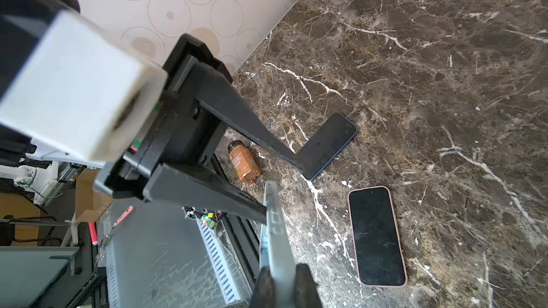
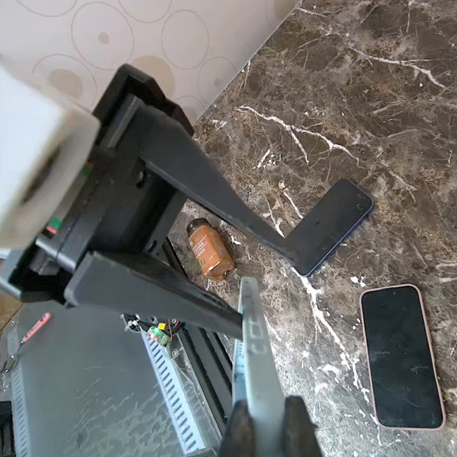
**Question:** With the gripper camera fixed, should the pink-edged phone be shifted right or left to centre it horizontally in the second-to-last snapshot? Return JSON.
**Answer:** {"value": "left"}

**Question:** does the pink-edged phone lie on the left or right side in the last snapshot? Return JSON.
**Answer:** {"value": "right"}

